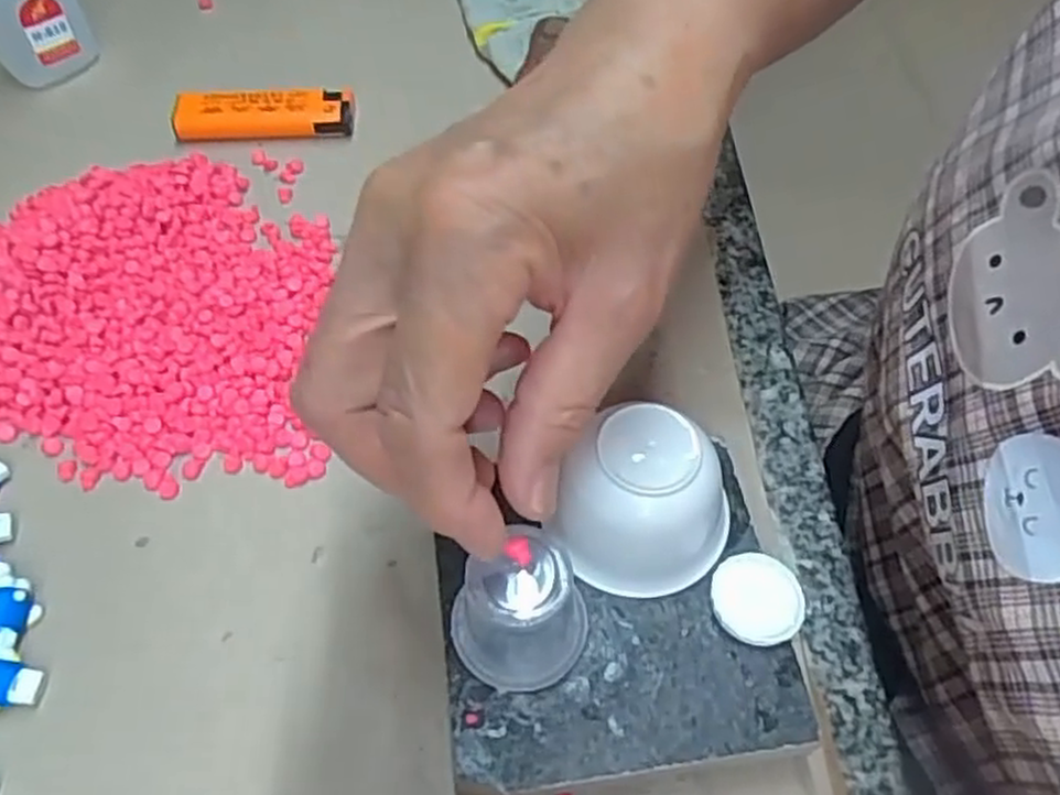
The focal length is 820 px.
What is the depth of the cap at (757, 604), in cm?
23.8
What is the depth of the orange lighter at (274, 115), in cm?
38.0
